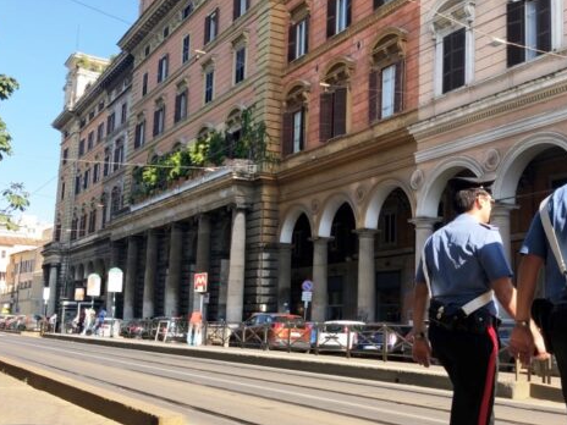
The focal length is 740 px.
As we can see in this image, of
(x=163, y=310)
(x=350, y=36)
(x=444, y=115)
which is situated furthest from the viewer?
(x=163, y=310)

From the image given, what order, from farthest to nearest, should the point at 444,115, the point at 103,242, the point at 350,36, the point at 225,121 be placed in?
the point at 103,242, the point at 225,121, the point at 350,36, the point at 444,115

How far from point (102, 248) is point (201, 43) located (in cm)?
2246

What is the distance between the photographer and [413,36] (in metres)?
26.7

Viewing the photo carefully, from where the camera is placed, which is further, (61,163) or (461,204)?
(61,163)

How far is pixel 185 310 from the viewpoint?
43.2 meters

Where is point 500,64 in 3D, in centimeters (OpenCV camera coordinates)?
(664, -454, 2255)

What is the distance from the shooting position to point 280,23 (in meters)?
36.0

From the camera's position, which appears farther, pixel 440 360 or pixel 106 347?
pixel 106 347

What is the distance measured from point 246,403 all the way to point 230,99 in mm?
29341

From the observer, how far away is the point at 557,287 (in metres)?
3.27

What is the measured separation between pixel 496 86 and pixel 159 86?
31.7 meters

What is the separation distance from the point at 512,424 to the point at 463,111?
15.6 m

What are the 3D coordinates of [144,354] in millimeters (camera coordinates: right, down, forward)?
(-5014, 5148, 26820)

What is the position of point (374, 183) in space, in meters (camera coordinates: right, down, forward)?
(3.46, -1.09, 28.07)

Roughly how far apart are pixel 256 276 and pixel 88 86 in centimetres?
4903

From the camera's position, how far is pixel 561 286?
3.24 metres

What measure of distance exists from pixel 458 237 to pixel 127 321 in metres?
41.9

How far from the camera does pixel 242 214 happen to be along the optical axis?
34634 mm

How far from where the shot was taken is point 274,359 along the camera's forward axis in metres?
21.3

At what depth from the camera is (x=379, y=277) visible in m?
33.2

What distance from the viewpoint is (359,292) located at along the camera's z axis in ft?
93.6

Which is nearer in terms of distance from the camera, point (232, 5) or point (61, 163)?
point (232, 5)
